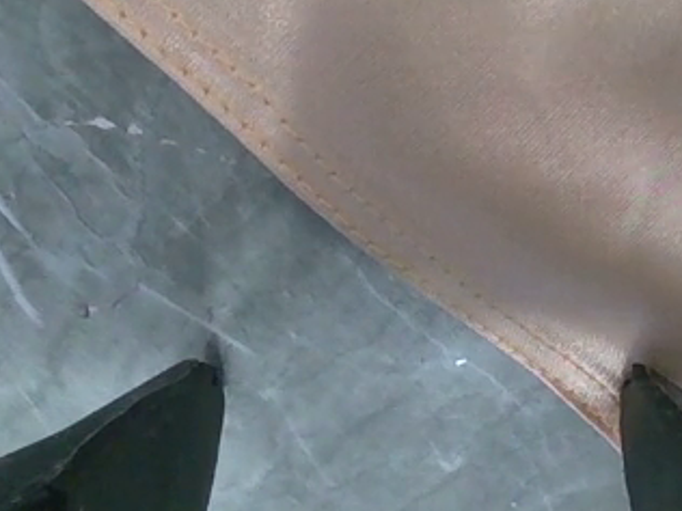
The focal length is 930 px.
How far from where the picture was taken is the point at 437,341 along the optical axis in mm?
148

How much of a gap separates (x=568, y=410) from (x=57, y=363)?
0.281 ft

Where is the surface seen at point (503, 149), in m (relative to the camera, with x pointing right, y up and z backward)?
(0.023, 0.014, -0.127)

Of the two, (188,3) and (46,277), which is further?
(46,277)

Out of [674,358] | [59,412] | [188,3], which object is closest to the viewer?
[188,3]

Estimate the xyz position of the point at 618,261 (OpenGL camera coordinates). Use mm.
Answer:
(41, -1, -134)

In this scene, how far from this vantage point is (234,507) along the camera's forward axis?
0.579 feet

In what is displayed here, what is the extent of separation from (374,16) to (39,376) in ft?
0.283

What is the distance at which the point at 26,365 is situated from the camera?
16.2 cm

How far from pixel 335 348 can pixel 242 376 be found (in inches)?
0.67

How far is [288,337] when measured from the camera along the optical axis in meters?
0.152

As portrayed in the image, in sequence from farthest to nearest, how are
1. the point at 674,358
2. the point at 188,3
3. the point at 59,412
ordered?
the point at 59,412, the point at 674,358, the point at 188,3

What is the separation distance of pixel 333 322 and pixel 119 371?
0.038 metres

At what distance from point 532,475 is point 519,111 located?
0.233 feet

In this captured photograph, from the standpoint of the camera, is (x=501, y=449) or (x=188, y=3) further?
(x=501, y=449)

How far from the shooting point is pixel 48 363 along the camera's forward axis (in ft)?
0.528

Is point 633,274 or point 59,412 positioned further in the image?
point 59,412

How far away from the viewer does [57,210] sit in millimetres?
143

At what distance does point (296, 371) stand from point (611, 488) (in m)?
0.060

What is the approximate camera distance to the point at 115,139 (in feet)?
0.443

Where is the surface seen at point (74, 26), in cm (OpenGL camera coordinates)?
(-3.4, 3.0, -12.6)

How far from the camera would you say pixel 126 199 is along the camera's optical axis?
0.141m

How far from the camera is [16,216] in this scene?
0.145 m
